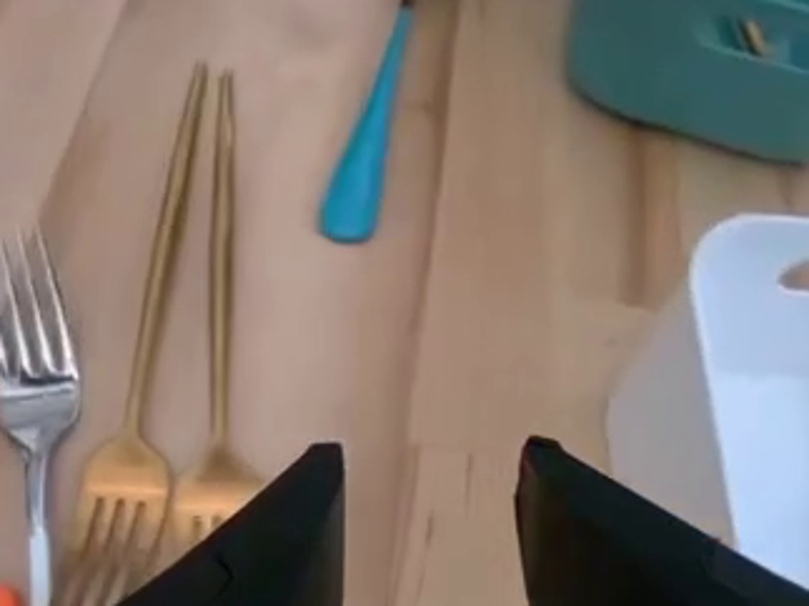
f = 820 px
<question>Does the silver fork at 31,354 lie closer than 30cm to the tips of the claw? Yes or no?</question>
<answer>Yes.</answer>
